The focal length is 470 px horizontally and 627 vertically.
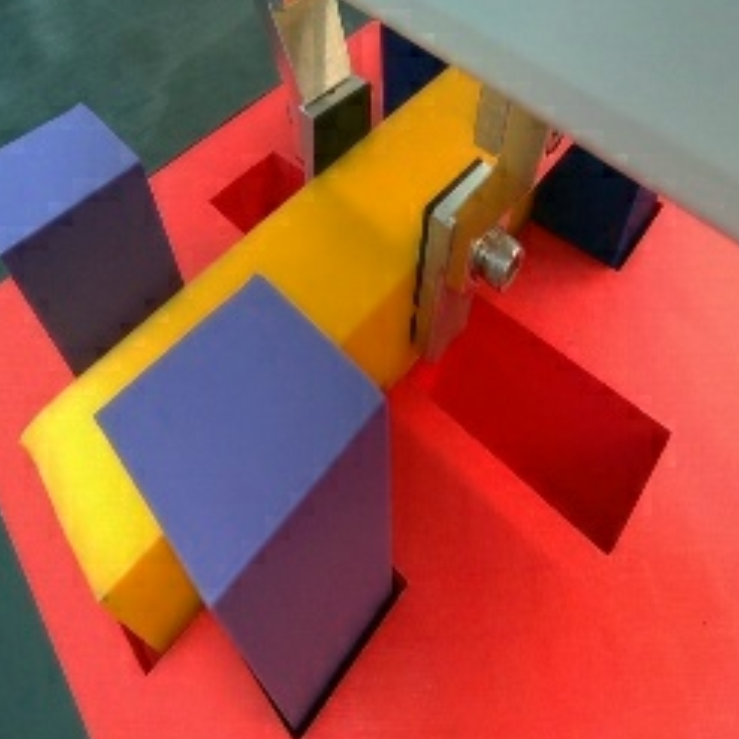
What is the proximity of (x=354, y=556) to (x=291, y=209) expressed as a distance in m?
0.075

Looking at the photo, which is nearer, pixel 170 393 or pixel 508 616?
pixel 170 393

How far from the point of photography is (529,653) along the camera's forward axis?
99mm

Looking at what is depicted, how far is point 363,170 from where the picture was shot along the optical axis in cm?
13.4

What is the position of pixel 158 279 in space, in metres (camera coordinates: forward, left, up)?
(0.117, 0.053, 0.017)

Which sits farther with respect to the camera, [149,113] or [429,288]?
[149,113]

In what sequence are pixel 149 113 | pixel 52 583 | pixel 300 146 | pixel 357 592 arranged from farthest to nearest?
pixel 149 113 → pixel 300 146 → pixel 52 583 → pixel 357 592

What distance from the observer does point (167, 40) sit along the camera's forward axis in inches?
11.54

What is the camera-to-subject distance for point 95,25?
0.273 meters

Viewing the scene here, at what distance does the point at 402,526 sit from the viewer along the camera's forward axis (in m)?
0.114

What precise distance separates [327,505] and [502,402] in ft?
0.367

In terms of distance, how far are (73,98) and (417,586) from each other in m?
0.290

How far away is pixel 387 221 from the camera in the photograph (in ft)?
0.408

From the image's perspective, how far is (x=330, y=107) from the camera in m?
0.127

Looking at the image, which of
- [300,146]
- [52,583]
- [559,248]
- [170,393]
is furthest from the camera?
[559,248]

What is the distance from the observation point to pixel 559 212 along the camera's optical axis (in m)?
0.157

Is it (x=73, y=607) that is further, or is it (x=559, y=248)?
(x=559, y=248)

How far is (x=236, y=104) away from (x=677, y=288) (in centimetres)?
27.4

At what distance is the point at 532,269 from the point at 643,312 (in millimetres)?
34

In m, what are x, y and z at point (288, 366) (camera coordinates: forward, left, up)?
(0.068, 0.012, 0.000)

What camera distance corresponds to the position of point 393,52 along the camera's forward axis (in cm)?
17.9

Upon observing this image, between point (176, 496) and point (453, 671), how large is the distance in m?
0.067

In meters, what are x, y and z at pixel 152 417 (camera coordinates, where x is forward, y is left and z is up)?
(0.065, 0.030, -0.005)
